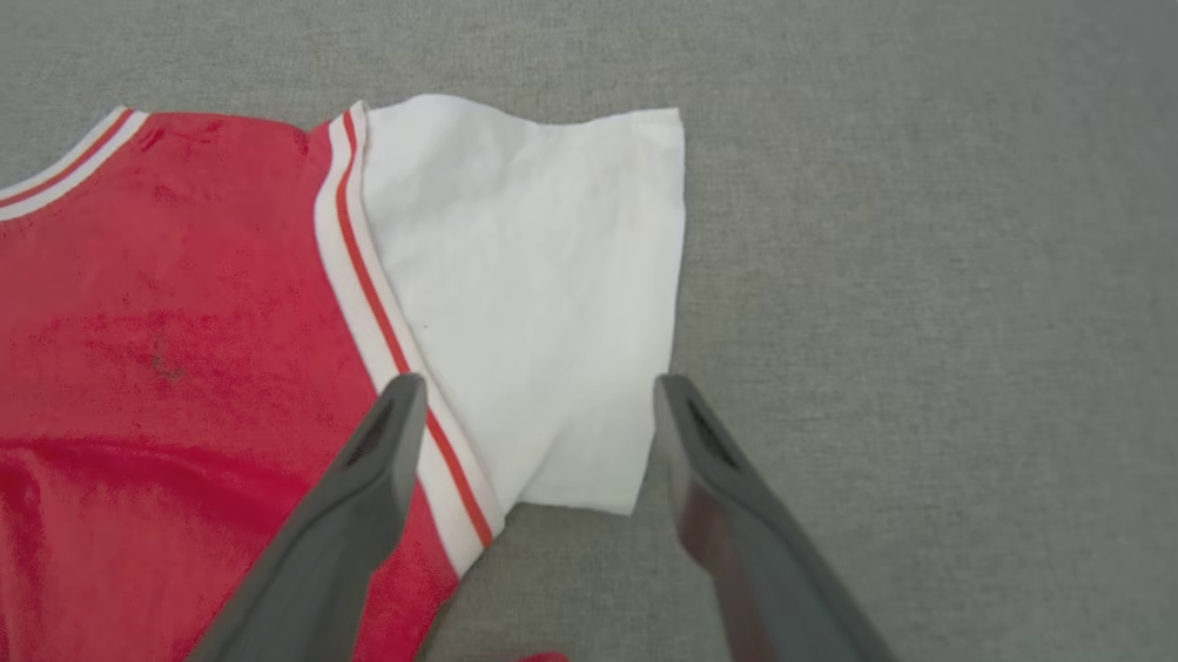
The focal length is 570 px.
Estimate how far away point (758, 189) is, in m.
0.20
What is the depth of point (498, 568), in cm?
16.6
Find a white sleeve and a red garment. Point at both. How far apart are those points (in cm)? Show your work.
White sleeve: at (527, 217), depth: about 19.1 cm
Red garment: at (79, 384), depth: about 17.7 cm
Offset across the image: about 15.2 cm
Depth offset = 19.1 - 17.7 = 1.4 cm
Distance = sqrt(offset across the image^2 + depth offset^2) = sqrt(15.2^2 + 1.4^2) = 15.3 cm
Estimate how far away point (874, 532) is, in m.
0.17
